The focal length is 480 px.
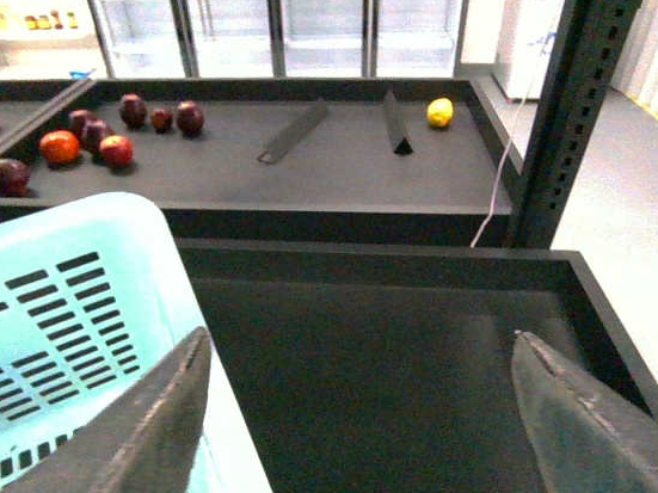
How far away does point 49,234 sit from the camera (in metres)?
0.265

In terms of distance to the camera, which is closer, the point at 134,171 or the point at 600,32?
the point at 600,32

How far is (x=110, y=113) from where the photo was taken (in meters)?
1.400

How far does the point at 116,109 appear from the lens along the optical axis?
4.711 feet

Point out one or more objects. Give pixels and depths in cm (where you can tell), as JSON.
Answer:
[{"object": "yellow fruit", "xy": [438, 113], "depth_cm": 127.6}, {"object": "dark tray-like shelf", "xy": [386, 365]}]

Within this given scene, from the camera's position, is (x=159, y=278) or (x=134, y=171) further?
(x=134, y=171)

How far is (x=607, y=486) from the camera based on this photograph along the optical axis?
0.073 m

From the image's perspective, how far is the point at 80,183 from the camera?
3.511ft

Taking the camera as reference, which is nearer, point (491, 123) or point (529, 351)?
point (529, 351)

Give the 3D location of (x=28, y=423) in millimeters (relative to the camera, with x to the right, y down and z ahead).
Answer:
(-237, 140, 372)

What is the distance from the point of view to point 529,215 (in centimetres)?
77.0

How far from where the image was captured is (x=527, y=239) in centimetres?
78.4

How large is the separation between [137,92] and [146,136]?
29.0 cm

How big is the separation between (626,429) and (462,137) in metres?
1.236

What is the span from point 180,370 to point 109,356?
1.027 ft

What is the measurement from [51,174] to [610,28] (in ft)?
3.714

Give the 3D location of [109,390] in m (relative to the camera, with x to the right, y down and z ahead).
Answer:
(-0.178, 0.117, 0.384)

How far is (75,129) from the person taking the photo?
121.5 centimetres
